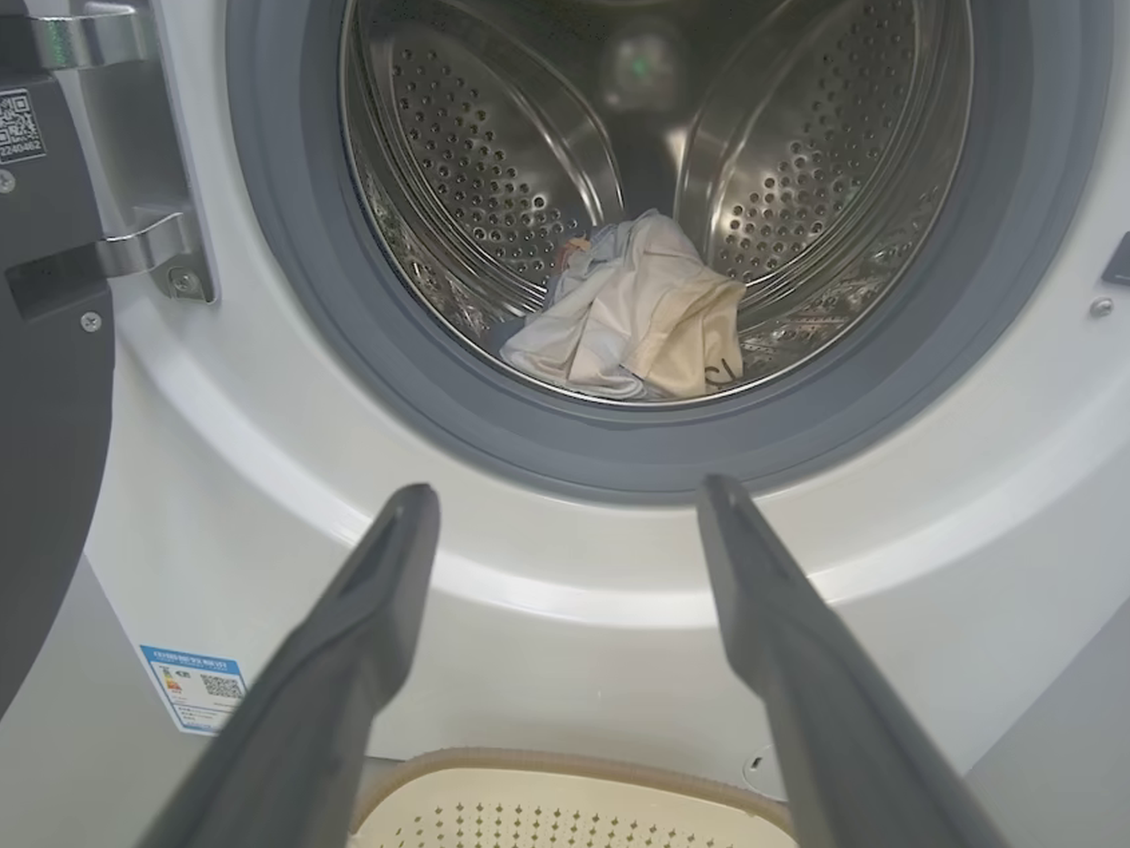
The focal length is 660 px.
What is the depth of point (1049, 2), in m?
0.194
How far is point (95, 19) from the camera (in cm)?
20.1
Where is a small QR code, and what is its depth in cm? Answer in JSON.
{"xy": [7, 109], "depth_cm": 18.1}
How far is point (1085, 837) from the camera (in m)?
0.470
